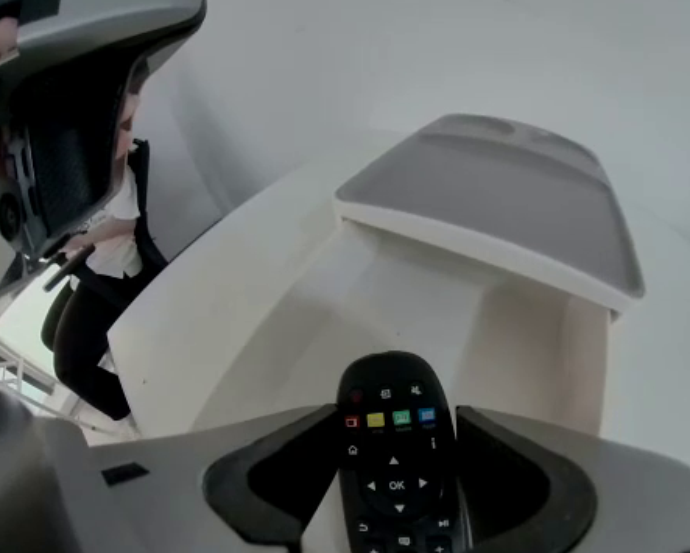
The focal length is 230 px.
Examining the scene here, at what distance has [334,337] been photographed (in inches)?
7.49

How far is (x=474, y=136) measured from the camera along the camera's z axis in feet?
0.649

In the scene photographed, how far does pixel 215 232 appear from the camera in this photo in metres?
0.359

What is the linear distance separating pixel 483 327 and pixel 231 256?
31.0cm

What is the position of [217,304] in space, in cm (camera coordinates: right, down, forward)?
(-15.2, 3.1, 27.1)

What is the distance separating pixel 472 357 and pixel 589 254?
103 millimetres

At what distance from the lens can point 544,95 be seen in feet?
0.774

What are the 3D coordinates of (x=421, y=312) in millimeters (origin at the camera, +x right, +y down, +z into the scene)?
(61, 29, 182)

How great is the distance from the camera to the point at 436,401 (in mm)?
83

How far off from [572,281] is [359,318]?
0.153 m

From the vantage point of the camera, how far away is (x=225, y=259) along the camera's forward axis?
31.4cm

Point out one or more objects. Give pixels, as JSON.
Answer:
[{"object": "remote control", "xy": [397, 505]}]

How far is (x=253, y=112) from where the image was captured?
28.86 inches

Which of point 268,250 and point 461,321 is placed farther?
point 268,250

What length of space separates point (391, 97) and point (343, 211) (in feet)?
1.441

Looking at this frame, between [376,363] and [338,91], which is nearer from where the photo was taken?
[376,363]

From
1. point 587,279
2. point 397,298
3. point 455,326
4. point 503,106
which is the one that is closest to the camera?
point 587,279

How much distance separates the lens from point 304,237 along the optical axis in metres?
0.304
